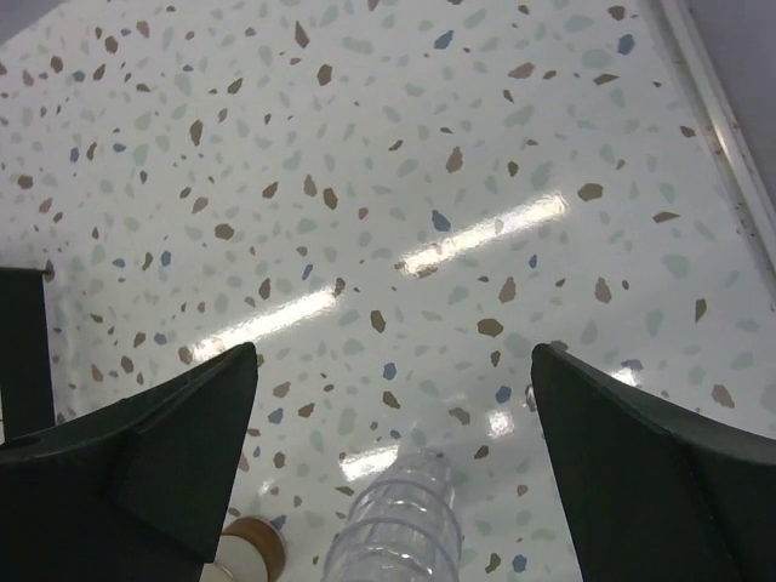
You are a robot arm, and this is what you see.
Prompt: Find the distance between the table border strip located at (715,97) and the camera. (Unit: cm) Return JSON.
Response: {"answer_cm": 36.9}

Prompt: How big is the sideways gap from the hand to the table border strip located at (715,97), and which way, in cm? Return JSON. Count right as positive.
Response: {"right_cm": 25.1}

